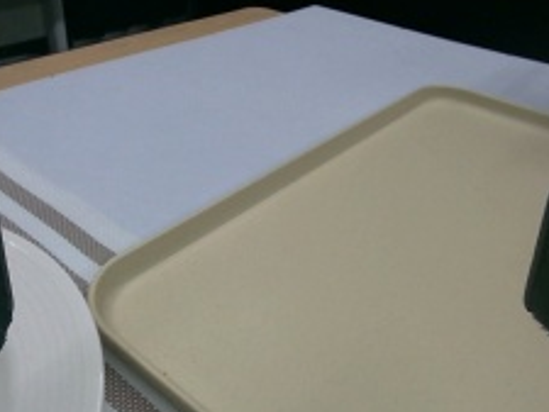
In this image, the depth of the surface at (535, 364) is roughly 226 mm.
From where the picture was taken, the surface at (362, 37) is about 624 mm away.
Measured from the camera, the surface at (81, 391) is 151 mm away.
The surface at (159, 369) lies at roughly 184 mm from the camera.
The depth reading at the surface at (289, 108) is 428 mm.
